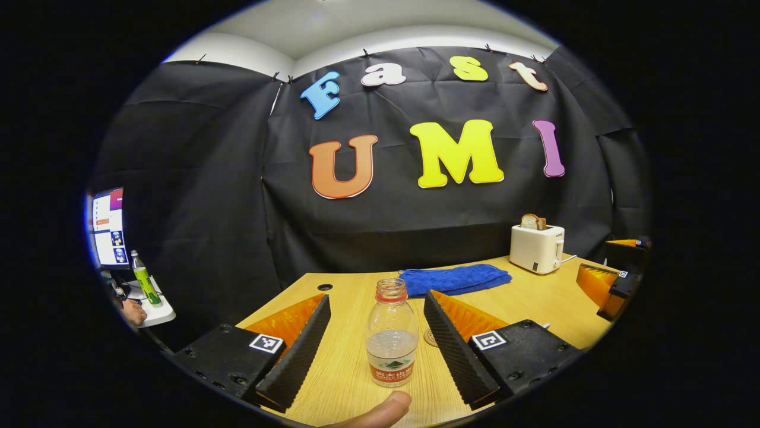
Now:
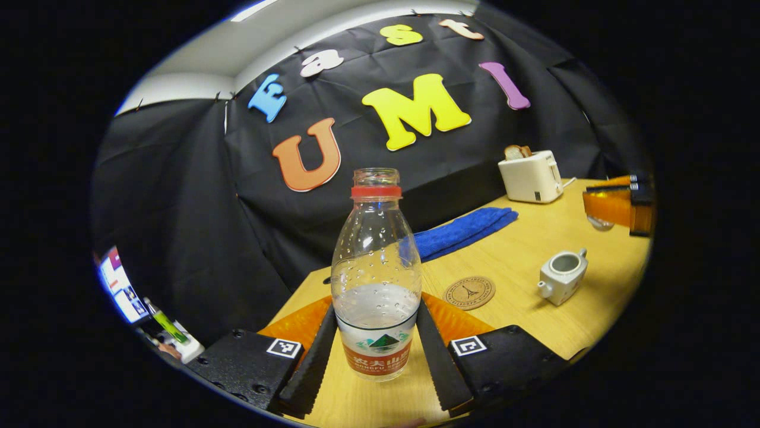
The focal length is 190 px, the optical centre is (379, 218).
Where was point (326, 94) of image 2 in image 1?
[378, 110]
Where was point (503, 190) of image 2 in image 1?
[507, 251]
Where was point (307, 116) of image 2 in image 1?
[353, 125]
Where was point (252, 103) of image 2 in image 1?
[305, 94]
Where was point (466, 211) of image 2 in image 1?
[468, 261]
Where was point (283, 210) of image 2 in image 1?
[300, 209]
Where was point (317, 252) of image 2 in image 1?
[318, 256]
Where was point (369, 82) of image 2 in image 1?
[422, 112]
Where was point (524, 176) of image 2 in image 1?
[530, 246]
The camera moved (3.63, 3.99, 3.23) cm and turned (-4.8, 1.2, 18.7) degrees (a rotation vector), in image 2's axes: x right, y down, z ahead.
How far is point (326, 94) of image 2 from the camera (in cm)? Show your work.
Same point in image 1: (378, 110)
Lens distortion: too large to triangulate
Depth ≈ 58.4 cm
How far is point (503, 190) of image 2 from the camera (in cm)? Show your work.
Same point in image 1: (507, 251)
Lens distortion: too large to triangulate
Depth ≈ 60.8 cm
